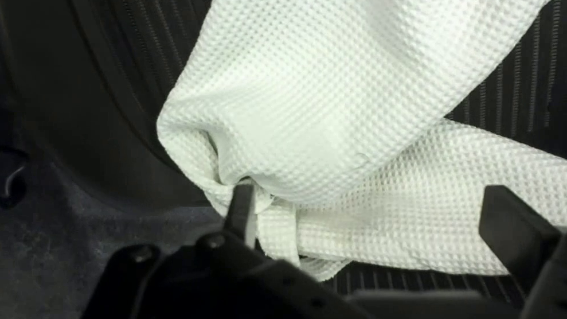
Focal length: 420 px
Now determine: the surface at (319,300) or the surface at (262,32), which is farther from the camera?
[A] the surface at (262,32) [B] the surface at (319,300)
A
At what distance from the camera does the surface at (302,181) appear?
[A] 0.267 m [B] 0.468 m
A
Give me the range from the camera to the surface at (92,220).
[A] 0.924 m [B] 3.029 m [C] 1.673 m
A
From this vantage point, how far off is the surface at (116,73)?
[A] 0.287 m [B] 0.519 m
A
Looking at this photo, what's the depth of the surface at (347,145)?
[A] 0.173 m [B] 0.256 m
B
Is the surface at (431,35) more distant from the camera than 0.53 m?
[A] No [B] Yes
A
